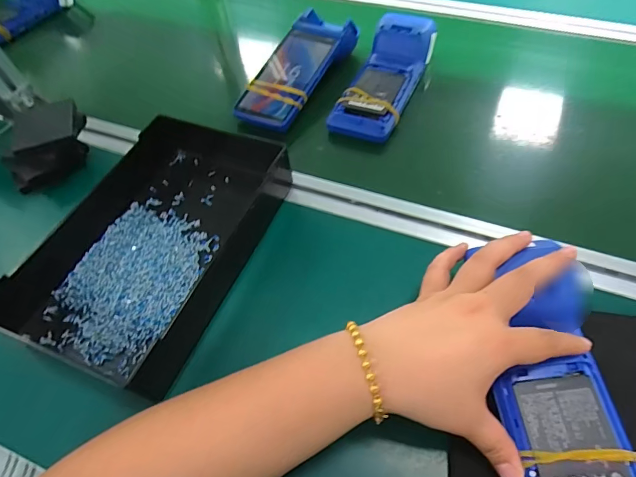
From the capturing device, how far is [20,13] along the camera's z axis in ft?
2.386

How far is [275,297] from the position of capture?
37.7 centimetres

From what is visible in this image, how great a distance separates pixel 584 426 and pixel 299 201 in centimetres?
32.1

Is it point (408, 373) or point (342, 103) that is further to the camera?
point (342, 103)

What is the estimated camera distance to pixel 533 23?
640 mm

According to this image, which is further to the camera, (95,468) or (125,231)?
(125,231)

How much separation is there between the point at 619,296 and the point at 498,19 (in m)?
0.505

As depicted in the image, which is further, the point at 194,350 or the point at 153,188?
the point at 153,188

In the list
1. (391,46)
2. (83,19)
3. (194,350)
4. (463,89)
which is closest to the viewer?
(194,350)

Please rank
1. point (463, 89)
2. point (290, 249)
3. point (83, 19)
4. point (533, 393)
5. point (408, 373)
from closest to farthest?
1. point (408, 373)
2. point (533, 393)
3. point (290, 249)
4. point (463, 89)
5. point (83, 19)

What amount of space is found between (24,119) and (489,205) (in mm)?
837

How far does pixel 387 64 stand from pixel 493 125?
32.6cm

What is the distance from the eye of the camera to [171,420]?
254mm

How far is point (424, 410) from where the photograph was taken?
0.242m

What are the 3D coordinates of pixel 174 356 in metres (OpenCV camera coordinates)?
(-0.115, 0.096, 0.338)

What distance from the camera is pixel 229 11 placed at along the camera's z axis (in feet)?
2.815

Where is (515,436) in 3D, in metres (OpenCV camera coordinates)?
(0.137, 0.136, 0.267)

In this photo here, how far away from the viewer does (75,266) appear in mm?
414

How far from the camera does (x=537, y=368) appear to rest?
0.287m

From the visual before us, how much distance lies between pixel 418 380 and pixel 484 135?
66.5 centimetres

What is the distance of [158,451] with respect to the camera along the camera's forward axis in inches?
9.65

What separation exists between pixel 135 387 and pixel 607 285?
0.405 meters

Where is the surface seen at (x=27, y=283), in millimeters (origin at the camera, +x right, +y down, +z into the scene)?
(-251, 39, 374)
